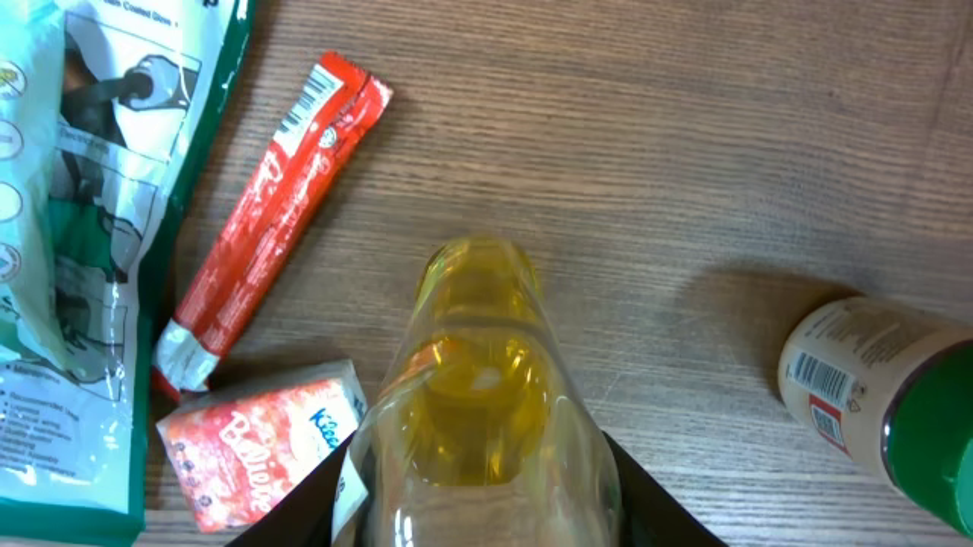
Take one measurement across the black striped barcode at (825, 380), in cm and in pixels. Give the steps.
Real size ≈ 2.5 cm
Edges: (794, 361), (847, 394)
Apparent size = √((847 - 794)² + (394 - 361)²) = 62 px
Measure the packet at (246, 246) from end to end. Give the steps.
Real size ≈ 15.1 cm
Edges: (159, 383), (361, 68)
Apparent size = √((361 - 159)² + (383 - 68)²) = 374 px
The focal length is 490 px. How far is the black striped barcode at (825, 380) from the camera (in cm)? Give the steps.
Distance = focal length × real size / apparent size = 490 × 2.5 / 62 = 19.8 cm
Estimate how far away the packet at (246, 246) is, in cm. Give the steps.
Distance = focal length × real size / apparent size = 490 × 15.1 / 374 = 19.8 cm
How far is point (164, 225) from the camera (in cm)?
18.6
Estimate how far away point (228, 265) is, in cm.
19.1
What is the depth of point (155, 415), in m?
0.211
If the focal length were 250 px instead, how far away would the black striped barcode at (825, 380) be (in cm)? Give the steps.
Distance = focal length × real size / apparent size = 250 × 2.5 / 62 = 10.1 cm
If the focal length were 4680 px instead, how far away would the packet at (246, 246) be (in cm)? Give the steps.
Distance = focal length × real size / apparent size = 4680 × 15.1 / 374 = 189.0 cm
